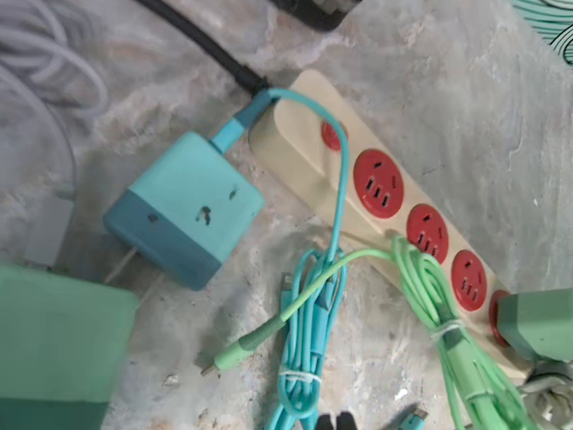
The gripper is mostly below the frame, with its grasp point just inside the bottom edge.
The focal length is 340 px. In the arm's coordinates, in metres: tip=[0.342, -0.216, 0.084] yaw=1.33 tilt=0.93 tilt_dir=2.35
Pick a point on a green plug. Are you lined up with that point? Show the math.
Green plug: pixel (219, 360)
Where the gripper would land if it went straight down: (240, 391)
Error right in the image ≈ -0.013 m
Error up in the image ≈ 0.013 m
Image right, in the arm's axes = (cos(yaw), sin(yaw)) = (cos(1.33), sin(1.33)) = (0.238, 0.971)
Image up, in the arm's axes = (-sin(yaw), cos(yaw)) = (-0.971, 0.238)
Move = error right * image right + error up * image up = -0.013 * (0.238, 0.971) + 0.013 * (-0.971, 0.238) = (-0.016, -0.010) m
Target = tip + move = (0.342, -0.216) + (-0.016, -0.010) = (0.326, -0.226) m
Distance to move = sqrt((-0.016)^2 + (-0.010)^2) = 0.019 m
Lined up (within 0.02 m)? 0.019 < 0.02, so yes
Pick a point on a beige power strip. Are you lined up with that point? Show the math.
Beige power strip: pixel (302, 144)
Where the gripper would land if it went straight down: (240, 391)
Error right in the image ≈ 0.013 m
Error up in the image ≈ 0.108 m
Image right, in the arm's axes = (cos(yaw), sin(yaw)) = (cos(1.33), sin(1.33)) = (0.238, 0.971)
Image up, in the arm's axes = (-sin(yaw), cos(yaw)) = (-0.971, 0.238)
Move = error right * image right + error up * image up = 0.013 * (0.238, 0.971) + 0.108 * (-0.971, 0.238) = (-0.102, 0.038) m
Target = tip + move = (0.342, -0.216) + (-0.102, 0.038) = (0.240, -0.178) m
Distance to move = sqrt((-0.102)^2 + 0.038^2) = 0.109 m
Lined up (within 0.02 m)? 0.109 >= 0.02, so no
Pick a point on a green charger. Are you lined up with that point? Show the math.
Green charger: pixel (17, 357)
Where the gripper would land if it went straight down: (240, 391)
Error right in the image ≈ -0.076 m
Error up in the image ≈ 0.016 m
Image right, in the arm's axes = (cos(yaw), sin(yaw)) = (cos(1.33), sin(1.33)) = (0.238, 0.971)
Image up, in the arm's axes = (-sin(yaw), cos(yaw)) = (-0.971, 0.238)
Move = error right * image right + error up * image up = -0.076 * (0.238, 0.971) + 0.016 * (-0.971, 0.238) = (-0.034, -0.070) m
Target = tip + move = (0.342, -0.216) + (-0.034, -0.070) = (0.308, -0.286) m
Distance to move = sqrt((-0.034)^2 + (-0.070)^2) = 0.078 m
Lined up (within 0.02 m)? 0.078 >= 0.02, so no
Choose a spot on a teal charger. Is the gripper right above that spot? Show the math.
Teal charger: pixel (182, 201)
Where the gripper would land if it went straight down: (240, 391)
Error right in the image ≈ -0.038 m
Error up in the image ≈ 0.068 m
Image right, in the arm's axes = (cos(yaw), sin(yaw)) = (cos(1.33), sin(1.33)) = (0.238, 0.971)
Image up, in the arm's axes = (-sin(yaw), cos(yaw)) = (-0.971, 0.238)
Move = error right * image right + error up * image up = -0.038 * (0.238, 0.971) + 0.068 * (-0.971, 0.238) = (-0.075, -0.021) m
Target = tip + move = (0.342, -0.216) + (-0.075, -0.021) = (0.267, -0.237) m
Distance to move = sqrt((-0.075)^2 + (-0.021)^2) = 0.078 m
Lined up (within 0.02 m)? 0.078 >= 0.02, so no
